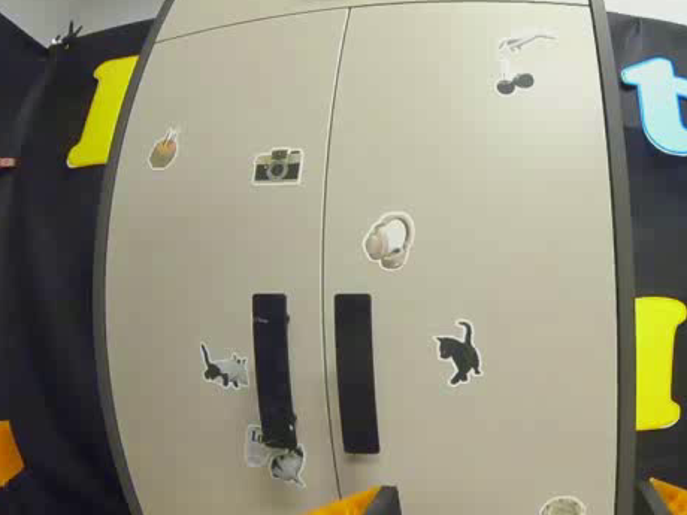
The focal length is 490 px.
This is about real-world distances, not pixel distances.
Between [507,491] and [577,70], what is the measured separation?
1.420 feet

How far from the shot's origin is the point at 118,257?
47.8cm

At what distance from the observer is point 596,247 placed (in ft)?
1.136

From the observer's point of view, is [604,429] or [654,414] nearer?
[604,429]

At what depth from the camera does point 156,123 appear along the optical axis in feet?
1.593

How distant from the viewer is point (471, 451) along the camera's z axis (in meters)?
0.360

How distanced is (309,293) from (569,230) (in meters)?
0.225

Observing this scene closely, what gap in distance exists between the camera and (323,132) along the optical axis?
1.403 ft

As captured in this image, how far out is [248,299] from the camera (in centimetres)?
42.8

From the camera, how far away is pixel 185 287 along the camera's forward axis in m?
0.449

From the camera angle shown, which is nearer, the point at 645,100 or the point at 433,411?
the point at 433,411

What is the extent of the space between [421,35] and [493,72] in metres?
0.087

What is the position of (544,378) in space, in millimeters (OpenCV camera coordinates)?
(156, 111, 348)

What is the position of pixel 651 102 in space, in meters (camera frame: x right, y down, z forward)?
(0.614, -0.389, 0.807)

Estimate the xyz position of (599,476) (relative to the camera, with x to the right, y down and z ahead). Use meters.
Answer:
(0.202, 0.215, 0.325)

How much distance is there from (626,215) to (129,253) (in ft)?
1.568

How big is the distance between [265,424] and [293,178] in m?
0.240

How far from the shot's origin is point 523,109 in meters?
0.379

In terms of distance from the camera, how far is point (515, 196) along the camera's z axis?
371 millimetres

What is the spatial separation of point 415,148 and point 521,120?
9.6 centimetres

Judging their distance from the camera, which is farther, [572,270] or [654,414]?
[654,414]
